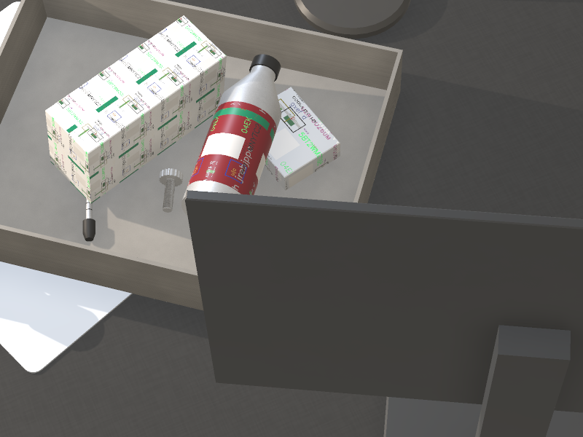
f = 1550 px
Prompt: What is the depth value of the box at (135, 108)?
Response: 151 cm

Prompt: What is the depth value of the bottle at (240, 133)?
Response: 151 cm

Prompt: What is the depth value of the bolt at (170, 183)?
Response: 157 cm

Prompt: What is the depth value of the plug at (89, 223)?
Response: 156 cm

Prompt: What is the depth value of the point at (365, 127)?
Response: 162 cm

